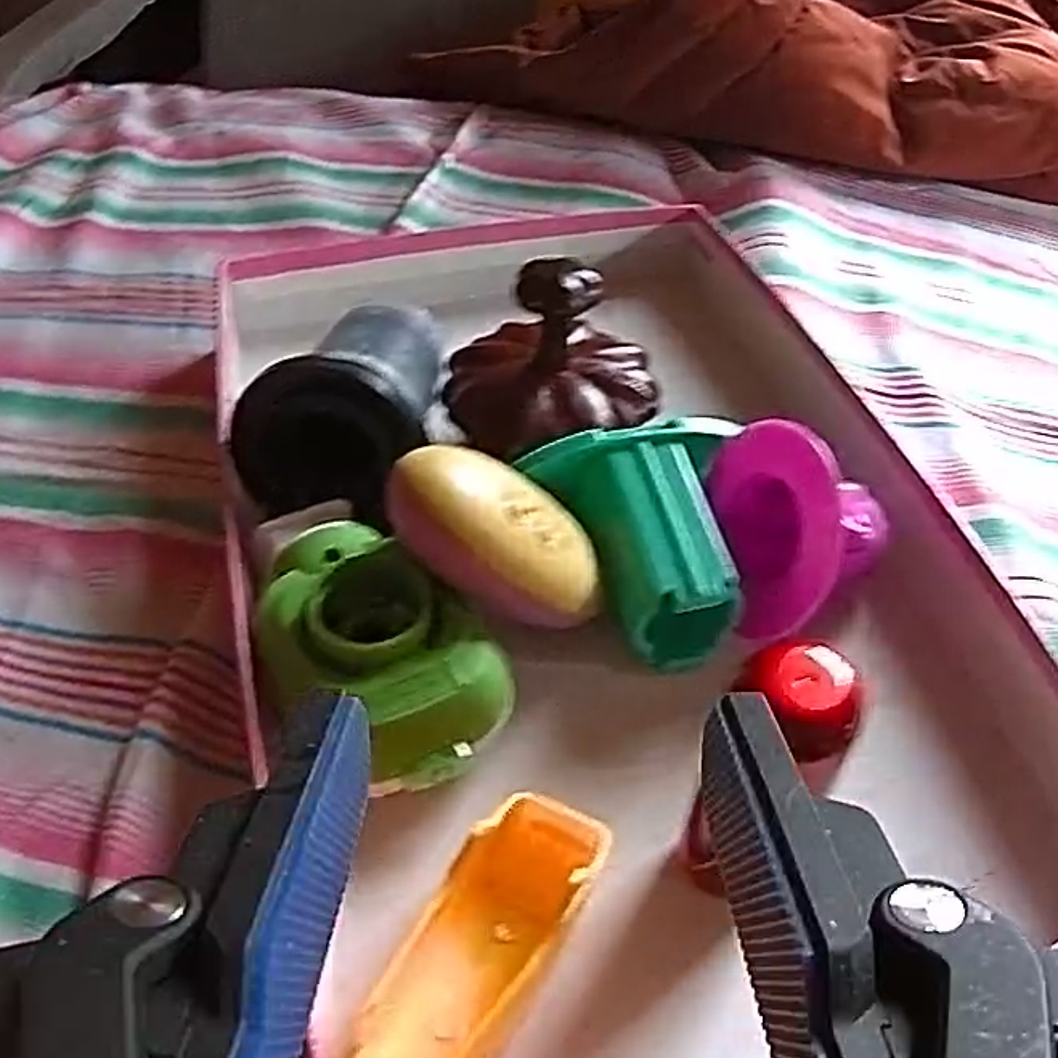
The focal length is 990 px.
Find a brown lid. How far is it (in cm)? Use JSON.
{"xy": [554, 370], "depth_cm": 28.0}
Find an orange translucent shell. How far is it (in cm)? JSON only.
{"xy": [490, 957], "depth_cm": 18.6}
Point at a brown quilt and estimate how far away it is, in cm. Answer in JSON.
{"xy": [941, 56], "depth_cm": 48.2}
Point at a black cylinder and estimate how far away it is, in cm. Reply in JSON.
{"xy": [312, 427], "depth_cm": 25.8}
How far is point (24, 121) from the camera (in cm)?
49.5
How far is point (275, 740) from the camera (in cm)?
20.6
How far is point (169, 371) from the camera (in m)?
0.34
